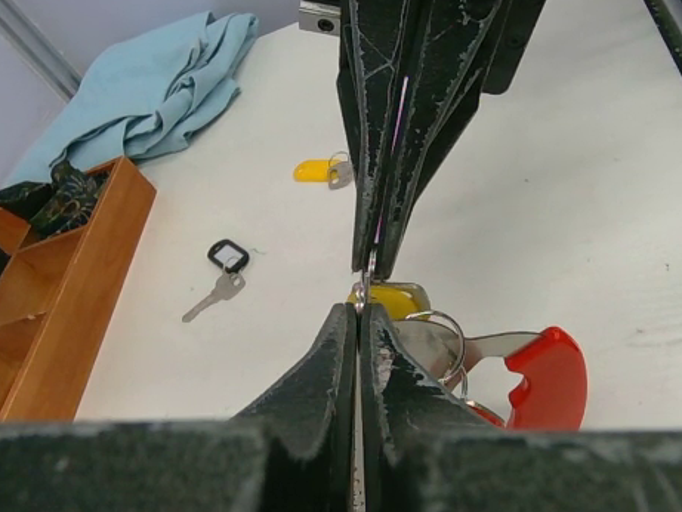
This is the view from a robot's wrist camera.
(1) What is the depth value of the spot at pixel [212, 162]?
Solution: 21.7 in.
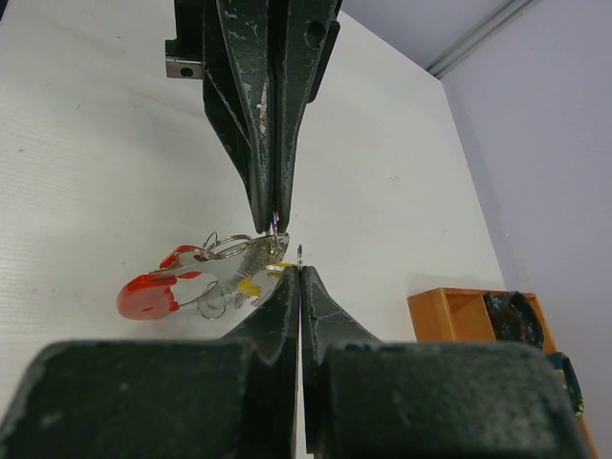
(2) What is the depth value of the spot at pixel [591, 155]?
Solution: 22.4 in.
